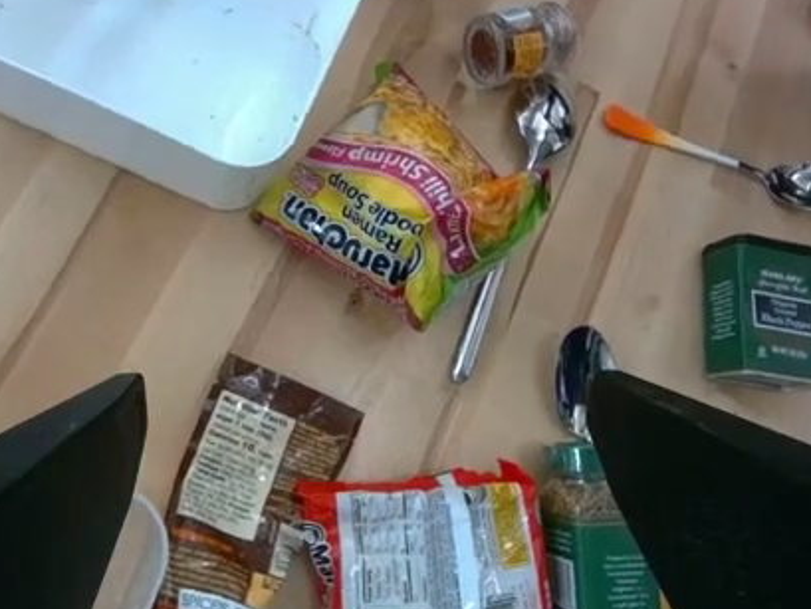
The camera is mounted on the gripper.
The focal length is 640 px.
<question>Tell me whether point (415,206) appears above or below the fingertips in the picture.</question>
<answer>above</answer>
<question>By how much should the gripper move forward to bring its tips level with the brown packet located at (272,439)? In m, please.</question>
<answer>0.173m</answer>
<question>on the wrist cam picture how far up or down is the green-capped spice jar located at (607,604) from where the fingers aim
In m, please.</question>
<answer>0.182m down</answer>
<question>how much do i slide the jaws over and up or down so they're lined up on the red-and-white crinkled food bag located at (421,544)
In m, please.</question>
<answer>0.040m right / 0.157m down</answer>
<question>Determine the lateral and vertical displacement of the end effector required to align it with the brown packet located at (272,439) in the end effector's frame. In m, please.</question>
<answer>0.030m left / 0.123m down</answer>
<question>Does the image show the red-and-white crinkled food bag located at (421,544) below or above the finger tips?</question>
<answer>below</answer>
